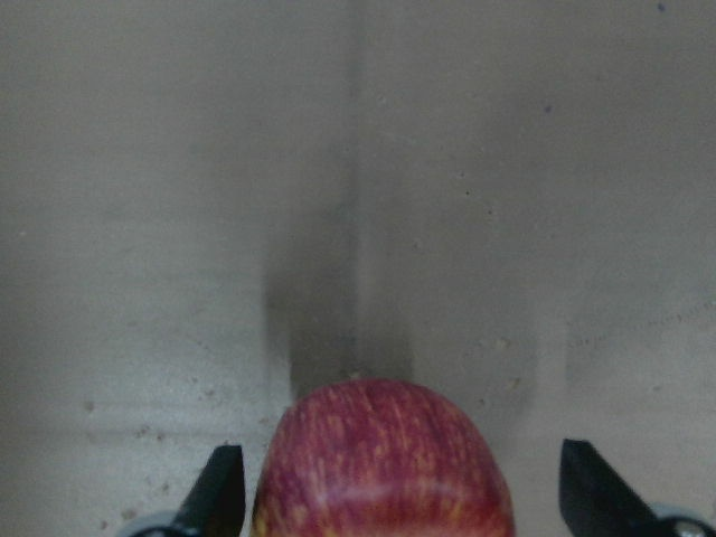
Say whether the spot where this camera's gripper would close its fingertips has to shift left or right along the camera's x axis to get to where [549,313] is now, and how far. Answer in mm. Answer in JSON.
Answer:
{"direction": "right", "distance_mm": 49}

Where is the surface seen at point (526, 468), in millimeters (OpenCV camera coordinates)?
(54, 68, 173)

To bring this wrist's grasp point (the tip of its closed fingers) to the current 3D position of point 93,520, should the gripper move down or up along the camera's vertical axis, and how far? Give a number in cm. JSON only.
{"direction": "down", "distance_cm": 2.4}

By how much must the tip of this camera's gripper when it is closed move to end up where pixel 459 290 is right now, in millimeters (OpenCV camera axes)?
(20, -52, 7)

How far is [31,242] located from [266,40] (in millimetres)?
96

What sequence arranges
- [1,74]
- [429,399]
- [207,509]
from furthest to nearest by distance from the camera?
[1,74], [429,399], [207,509]

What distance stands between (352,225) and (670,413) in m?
0.124

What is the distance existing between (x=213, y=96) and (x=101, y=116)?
0.114 feet

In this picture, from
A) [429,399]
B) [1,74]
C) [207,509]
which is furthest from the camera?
[1,74]

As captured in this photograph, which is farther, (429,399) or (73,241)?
(73,241)

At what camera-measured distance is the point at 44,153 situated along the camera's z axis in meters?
0.159

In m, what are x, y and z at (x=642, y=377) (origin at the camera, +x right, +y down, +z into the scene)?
(0.092, 0.037, 0.171)

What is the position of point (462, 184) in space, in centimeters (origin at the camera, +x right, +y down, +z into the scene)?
(3.1, -2.6, 16.4)

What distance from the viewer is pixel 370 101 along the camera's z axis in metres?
0.161

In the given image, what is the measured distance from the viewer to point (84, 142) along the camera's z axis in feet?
0.521

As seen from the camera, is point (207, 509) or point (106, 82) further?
point (106, 82)

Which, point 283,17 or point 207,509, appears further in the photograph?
point 283,17

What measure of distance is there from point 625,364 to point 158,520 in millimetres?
160

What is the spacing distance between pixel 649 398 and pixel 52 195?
0.668ft

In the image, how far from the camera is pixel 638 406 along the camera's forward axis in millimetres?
172

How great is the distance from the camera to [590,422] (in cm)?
17.2

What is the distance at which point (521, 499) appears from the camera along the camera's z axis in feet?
0.569

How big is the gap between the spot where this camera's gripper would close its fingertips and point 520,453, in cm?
4.3

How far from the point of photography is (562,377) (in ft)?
0.559

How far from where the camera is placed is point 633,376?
0.171 metres

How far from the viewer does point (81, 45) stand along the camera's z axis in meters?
0.156

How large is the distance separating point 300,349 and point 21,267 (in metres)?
0.091
